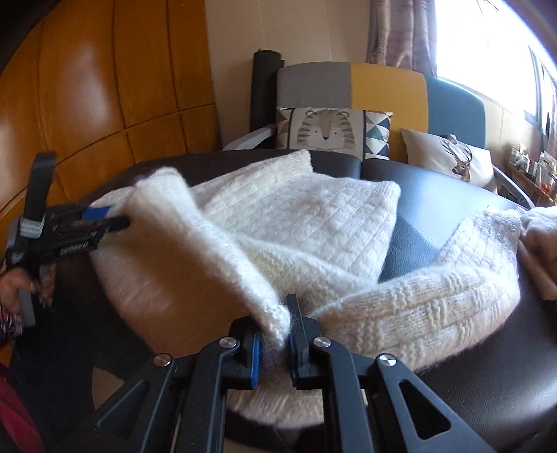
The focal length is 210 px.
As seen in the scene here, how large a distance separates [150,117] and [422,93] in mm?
1293

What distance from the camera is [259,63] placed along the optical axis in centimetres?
86.0

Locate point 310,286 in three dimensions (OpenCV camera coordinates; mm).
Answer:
(24, 29, 141)

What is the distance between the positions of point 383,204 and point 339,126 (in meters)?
0.689

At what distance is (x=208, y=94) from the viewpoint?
1.104m

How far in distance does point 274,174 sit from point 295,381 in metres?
0.292

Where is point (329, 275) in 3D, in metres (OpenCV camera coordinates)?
(0.039, 0.023, 0.147)

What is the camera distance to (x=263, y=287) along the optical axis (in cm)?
11.0

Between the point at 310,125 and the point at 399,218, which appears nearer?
the point at 399,218

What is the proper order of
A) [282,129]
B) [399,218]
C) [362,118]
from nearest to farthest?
[399,218] < [362,118] < [282,129]

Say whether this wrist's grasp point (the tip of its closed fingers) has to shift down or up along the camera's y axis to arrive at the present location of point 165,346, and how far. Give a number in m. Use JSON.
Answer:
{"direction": "down", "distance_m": 0.035}

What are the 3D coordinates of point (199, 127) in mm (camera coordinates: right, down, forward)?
(-465, -719, 1133)

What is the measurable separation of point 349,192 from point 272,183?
11.5cm

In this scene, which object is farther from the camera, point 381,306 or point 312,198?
point 312,198

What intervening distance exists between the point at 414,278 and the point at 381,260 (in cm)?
7.3

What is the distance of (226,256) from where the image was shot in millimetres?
121

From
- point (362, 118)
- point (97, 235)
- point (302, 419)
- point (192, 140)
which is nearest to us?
point (302, 419)

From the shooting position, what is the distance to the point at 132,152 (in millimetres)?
759

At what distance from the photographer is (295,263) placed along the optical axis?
15.4 centimetres

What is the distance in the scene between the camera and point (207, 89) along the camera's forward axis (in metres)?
1.077

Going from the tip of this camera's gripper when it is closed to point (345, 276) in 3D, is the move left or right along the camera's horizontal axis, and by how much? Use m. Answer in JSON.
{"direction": "right", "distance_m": 0.051}

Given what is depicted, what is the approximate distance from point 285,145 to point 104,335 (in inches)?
35.48

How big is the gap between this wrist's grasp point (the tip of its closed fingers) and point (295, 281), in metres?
0.022

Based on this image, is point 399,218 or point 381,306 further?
point 399,218

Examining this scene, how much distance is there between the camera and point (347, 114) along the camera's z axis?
734 mm

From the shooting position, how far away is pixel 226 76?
1.058 metres

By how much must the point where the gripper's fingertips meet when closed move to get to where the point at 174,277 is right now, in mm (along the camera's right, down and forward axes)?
(-76, -11, 18)
